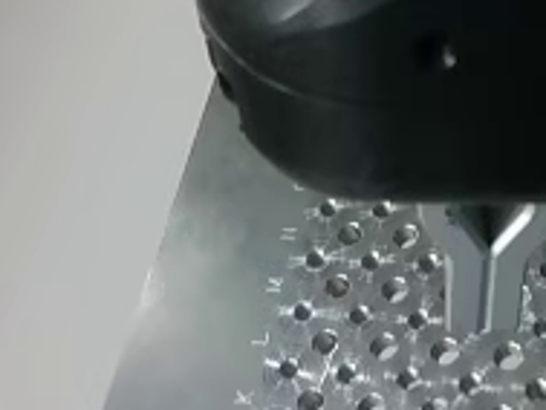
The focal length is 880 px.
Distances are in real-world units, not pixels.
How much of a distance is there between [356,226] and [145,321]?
80 mm

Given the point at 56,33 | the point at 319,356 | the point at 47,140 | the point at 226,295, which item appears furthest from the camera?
the point at 56,33

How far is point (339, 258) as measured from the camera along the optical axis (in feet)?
0.97

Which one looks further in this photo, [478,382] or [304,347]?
[304,347]

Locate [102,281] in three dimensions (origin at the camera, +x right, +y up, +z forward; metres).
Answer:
(-0.226, -0.104, 1.233)

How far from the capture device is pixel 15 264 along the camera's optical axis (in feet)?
4.27

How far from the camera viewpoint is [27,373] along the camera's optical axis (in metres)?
1.17

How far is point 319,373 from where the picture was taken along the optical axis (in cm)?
27.8

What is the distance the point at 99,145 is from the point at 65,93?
0.14 metres

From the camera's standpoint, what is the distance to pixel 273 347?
0.29 metres

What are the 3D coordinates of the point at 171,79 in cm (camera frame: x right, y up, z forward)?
(-15.0, 19.0, 139.7)

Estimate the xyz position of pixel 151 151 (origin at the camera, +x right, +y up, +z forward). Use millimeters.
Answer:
(-173, 77, 1330)

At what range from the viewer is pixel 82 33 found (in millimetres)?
1523

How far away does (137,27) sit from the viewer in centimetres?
149.0

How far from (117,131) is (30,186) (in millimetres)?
147

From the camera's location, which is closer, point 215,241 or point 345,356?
point 345,356

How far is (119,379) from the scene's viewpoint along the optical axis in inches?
11.96

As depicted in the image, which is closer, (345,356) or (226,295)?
(345,356)

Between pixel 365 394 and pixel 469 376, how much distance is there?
33 mm

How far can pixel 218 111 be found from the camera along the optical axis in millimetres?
351

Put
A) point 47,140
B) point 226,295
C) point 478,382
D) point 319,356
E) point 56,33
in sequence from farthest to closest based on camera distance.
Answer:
1. point 56,33
2. point 47,140
3. point 226,295
4. point 319,356
5. point 478,382

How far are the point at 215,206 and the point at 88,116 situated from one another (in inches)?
43.98

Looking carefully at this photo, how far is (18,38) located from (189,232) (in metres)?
1.33
